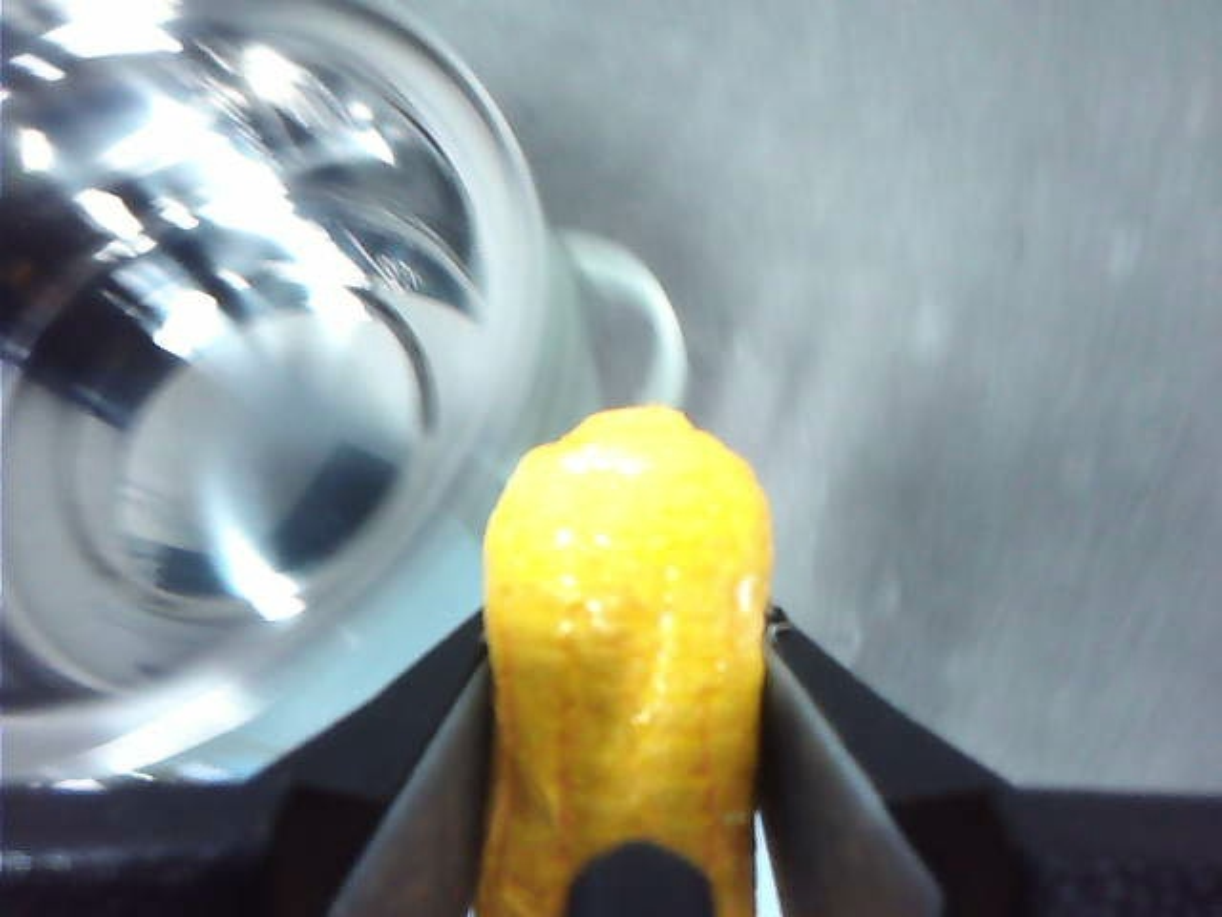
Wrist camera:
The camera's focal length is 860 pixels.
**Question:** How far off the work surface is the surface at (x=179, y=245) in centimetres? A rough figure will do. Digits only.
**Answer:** 8

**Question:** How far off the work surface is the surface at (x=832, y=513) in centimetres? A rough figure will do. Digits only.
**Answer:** 0

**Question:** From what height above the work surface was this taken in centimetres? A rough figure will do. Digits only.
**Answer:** 32

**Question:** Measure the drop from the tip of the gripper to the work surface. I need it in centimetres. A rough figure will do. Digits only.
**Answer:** 19

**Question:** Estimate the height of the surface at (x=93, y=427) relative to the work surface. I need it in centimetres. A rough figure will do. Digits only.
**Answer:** 7

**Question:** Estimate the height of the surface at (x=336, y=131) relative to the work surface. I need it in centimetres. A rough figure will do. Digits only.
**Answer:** 11

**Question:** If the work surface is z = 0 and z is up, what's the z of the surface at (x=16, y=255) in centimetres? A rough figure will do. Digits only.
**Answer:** 10

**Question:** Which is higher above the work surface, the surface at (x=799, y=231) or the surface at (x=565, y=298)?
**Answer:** surface at (x=565, y=298)

